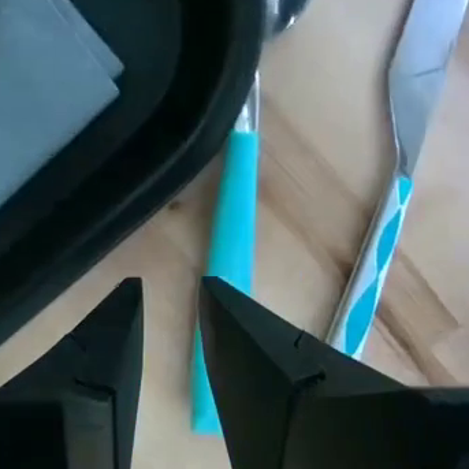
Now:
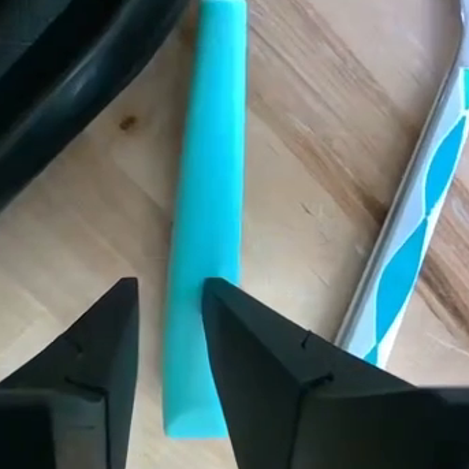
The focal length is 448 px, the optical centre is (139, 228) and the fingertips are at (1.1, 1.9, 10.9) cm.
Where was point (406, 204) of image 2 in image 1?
[365, 264]
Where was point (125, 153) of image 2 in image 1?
[171, 226]
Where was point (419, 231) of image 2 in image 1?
[374, 283]
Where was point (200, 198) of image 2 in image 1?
[224, 258]
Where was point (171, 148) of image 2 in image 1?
[204, 223]
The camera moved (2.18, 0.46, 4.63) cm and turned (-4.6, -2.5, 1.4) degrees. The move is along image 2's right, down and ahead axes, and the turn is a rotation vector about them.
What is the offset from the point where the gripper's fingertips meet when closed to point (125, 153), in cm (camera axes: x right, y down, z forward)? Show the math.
In image 1: (171, 226)
Lens distortion: small
With the camera's turn undone = (171, 226) rotated by (4.6, 2.5, -1.4) degrees = (190, 189)
Disparity in x = 190 − 125 = 65 px
Pixels from centre = 190 − 139 = 51 px
Depth = (focal length × move right − pixels from centre × move ahead) ÷ disparity = (448 × 2.18 − 51 × 4.63) ÷ 65 = (976.64 − 236.13) ÷ 65 = 740.51 ÷ 65 = 11.4 cm
Right of the camera = (x − centre x) × depth ÷ focal length = (125 − 139) × 11.4 ÷ 448 = -0.4 cm
Down from the camera = (y − centre y) × depth ÷ focal length = (153 − 228) × 11.4 ÷ 448 = -1.9 cm
From the fingertips = (right, down, depth) − fingertips = (-0.4, -1.9, 11.4) − (1.1, 1.9, 10.9) = (-1.5, -3.8, 0.5) cm
Is that point where the fingertips would close? no
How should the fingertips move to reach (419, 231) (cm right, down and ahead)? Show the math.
In image 1: (374, 283)
Lens distortion: small
With the camera's turn undone = (374, 283) rotated by (4.6, 2.5, -1.4) degrees = (399, 242)
Disparity in x = 399 − 419 = -20 px
Pixels from centre = 399 − 139 = 260 px
Depth = (focal length × move right − pixels from centre × move ahead) ÷ disparity = (448 × 2.18 − 260 × 4.63) ÷ (-20) = (976.64 − 1203.8) ÷ (-20) = -227.16 ÷ (-20) = 11.4 cm
Right of the camera = (x − centre x) × depth ÷ focal length = (419 − 139) × 11.4 ÷ 448 = 7.1 cm
Down from the camera = (y − centre y) × depth ÷ focal length = (231 − 228) × 11.4 ÷ 448 = 0.1 cm
From the fingertips = (right, down, depth) − fingertips = (7.1, 0.1, 11.4) − (1.1, 1.9, 10.9) = (6.0, -1.8, 0.5) cm
Is that point where the fingertips would close? no
